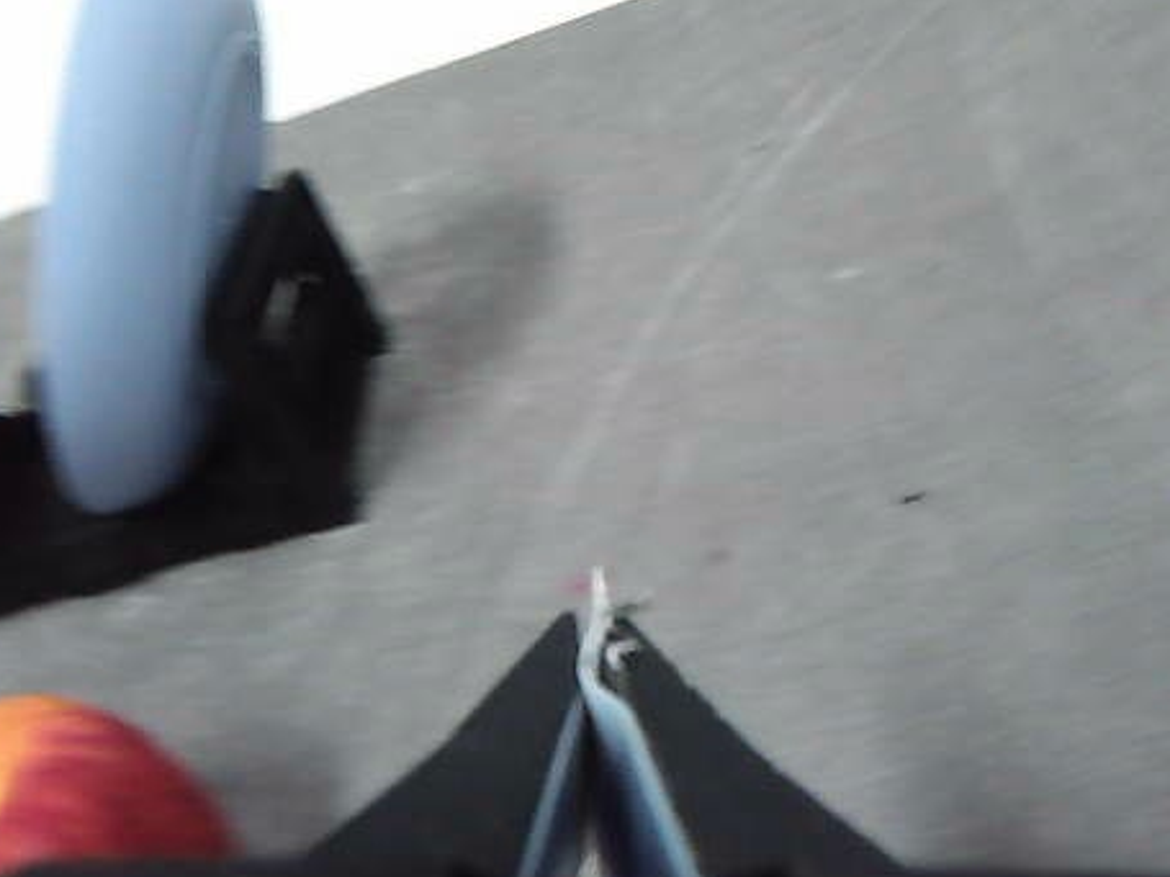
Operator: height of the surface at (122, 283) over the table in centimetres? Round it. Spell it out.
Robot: eleven centimetres
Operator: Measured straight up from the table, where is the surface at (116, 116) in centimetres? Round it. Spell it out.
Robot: fifteen centimetres
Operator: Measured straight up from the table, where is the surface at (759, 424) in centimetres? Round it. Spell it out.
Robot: zero centimetres
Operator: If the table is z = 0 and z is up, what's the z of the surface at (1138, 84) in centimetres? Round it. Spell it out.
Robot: zero centimetres
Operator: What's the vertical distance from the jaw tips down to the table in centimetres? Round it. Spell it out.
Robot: twelve centimetres
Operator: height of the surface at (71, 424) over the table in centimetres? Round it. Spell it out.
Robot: eight centimetres
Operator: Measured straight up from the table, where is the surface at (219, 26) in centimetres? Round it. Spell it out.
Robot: fifteen centimetres
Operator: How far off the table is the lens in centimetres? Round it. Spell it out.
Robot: twenty-one centimetres
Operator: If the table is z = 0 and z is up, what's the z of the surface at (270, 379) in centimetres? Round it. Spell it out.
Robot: six centimetres
